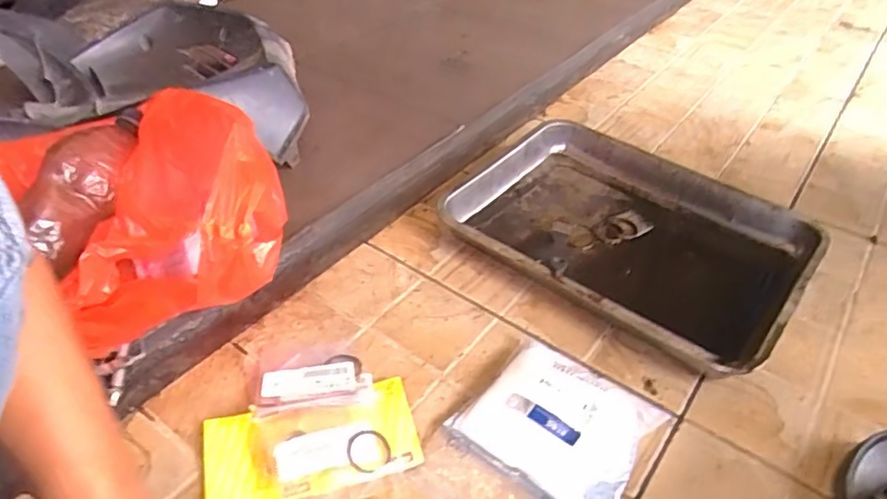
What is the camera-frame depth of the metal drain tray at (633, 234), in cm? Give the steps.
Edge pixels: (485, 167), (784, 330)
Real size across the view ≈ 41.4 cm
Size in the image = sqrt((784 - 485)^2 + (330 - 167)^2) = 341 px
Focal length ≈ 590 px
Depth = focal length * real size / size in the image = 590 * 41.4 / 341 = 71.6 cm
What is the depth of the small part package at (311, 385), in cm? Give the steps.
Edge pixels: (253, 399), (372, 381)
Real size across the view ≈ 11.3 cm
Size in the image = sqrt((372 - 253)^2 + (399 - 381)^2) = 120 px
Depth = focal length * real size / size in the image = 590 * 11.3 / 120 = 55.6 cm
